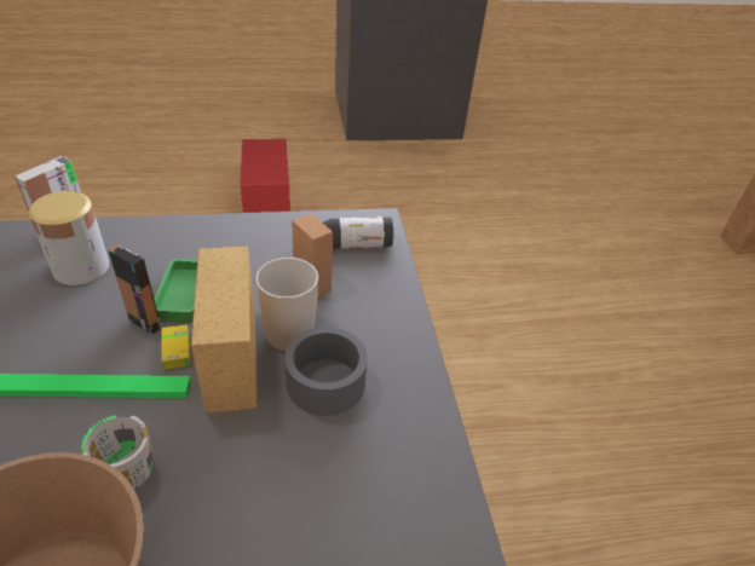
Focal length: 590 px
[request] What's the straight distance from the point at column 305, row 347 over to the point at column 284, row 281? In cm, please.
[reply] about 10 cm
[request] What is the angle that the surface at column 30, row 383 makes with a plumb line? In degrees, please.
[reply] about 88°
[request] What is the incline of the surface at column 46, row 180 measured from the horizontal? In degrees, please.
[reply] about 90°
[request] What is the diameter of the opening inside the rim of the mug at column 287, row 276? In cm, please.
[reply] about 7 cm
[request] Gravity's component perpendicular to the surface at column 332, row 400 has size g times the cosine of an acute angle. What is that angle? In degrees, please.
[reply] about 90°
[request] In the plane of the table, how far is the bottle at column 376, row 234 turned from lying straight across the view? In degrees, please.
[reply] about 8°
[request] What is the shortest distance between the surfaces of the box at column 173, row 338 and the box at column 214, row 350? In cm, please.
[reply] about 2 cm
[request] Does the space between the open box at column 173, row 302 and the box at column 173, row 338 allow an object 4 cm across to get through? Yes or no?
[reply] no
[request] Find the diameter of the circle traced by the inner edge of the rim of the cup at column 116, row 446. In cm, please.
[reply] about 5 cm
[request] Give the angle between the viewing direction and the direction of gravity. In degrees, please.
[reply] about 49°
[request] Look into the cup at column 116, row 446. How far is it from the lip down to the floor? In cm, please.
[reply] about 5 cm
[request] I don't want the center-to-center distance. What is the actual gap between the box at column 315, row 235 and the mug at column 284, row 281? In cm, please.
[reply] about 2 cm
